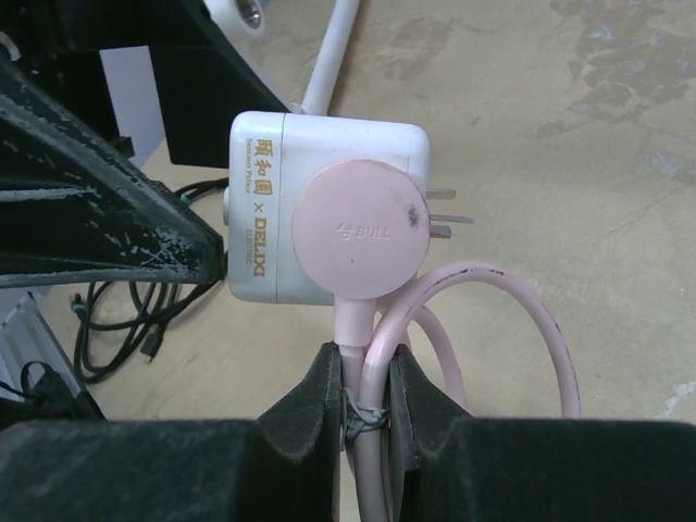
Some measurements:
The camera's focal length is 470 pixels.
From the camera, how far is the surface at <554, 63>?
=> About 347 millimetres.
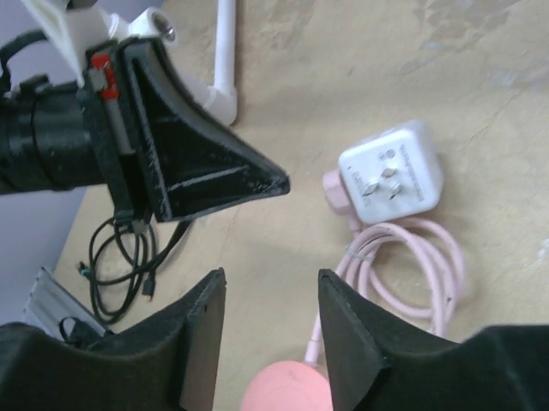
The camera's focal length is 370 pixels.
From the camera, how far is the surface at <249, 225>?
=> About 399 millimetres.
